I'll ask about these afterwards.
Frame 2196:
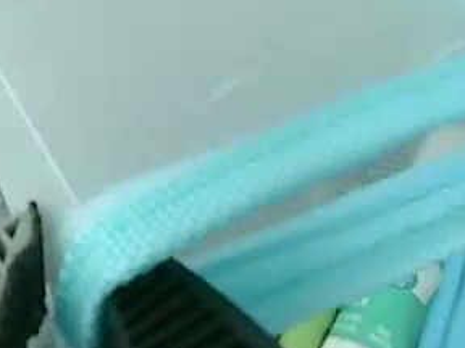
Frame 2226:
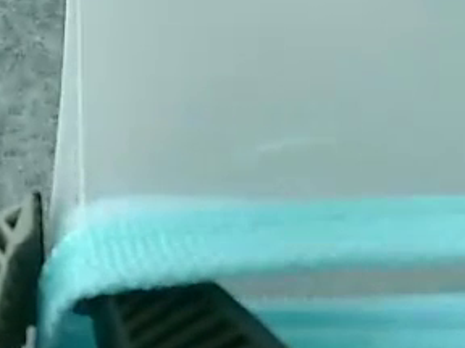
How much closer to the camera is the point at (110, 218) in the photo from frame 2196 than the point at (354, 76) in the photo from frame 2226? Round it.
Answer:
3in.
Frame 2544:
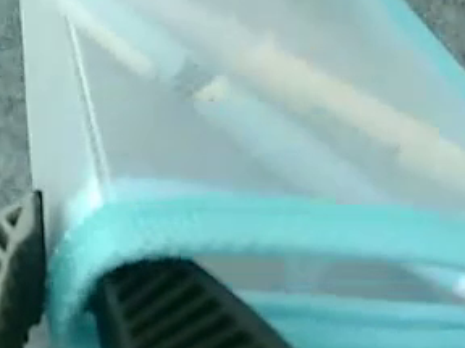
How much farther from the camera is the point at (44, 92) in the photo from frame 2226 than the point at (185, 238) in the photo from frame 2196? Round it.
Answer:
4in.
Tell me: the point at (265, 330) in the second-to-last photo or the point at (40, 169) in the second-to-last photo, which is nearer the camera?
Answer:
The point at (265, 330) in the second-to-last photo.
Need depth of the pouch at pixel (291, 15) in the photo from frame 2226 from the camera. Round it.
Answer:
8in.
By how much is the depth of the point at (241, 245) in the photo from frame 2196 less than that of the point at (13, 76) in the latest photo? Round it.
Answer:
4in.
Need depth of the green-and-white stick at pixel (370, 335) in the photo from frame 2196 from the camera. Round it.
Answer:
7in.
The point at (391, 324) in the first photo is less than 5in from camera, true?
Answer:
Nope.
